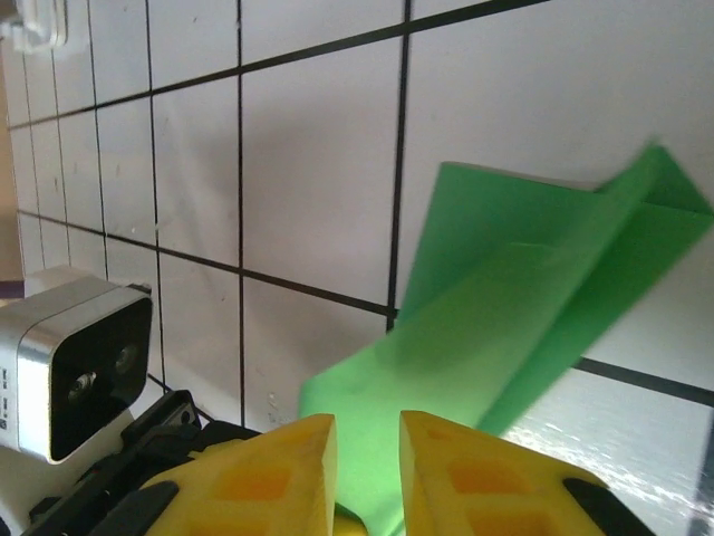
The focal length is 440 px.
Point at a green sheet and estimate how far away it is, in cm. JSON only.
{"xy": [529, 267], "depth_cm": 13.1}
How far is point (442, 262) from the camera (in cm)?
15.1
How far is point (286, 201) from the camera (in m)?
0.202
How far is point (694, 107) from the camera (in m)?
0.101
